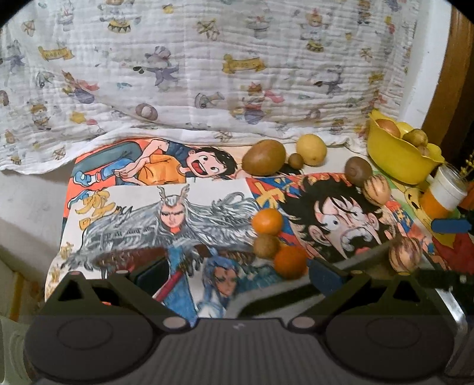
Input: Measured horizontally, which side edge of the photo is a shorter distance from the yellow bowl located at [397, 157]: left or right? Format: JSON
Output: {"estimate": "right"}
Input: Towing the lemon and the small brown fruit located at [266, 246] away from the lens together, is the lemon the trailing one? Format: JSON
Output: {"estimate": "no"}
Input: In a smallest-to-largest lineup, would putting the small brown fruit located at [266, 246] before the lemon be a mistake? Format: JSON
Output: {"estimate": "no"}
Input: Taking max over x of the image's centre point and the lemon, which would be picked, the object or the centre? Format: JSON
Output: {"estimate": "the object"}
